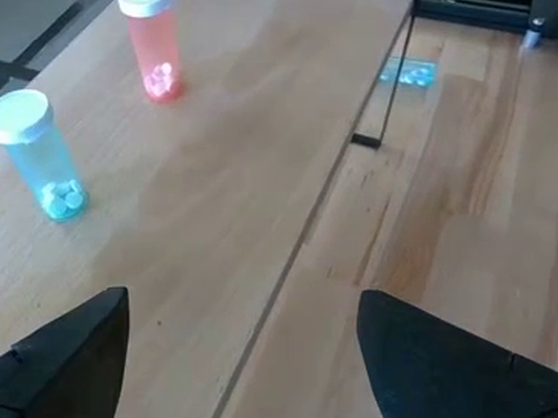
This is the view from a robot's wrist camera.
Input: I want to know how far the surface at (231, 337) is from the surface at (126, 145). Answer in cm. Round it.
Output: 12 cm
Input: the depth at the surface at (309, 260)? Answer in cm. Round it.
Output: 39 cm
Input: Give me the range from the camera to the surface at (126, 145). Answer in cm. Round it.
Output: 26 cm
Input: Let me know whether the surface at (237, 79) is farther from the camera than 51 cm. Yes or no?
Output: No
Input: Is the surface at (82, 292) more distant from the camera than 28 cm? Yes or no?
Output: No
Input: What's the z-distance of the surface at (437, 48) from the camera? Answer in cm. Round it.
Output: 56 cm
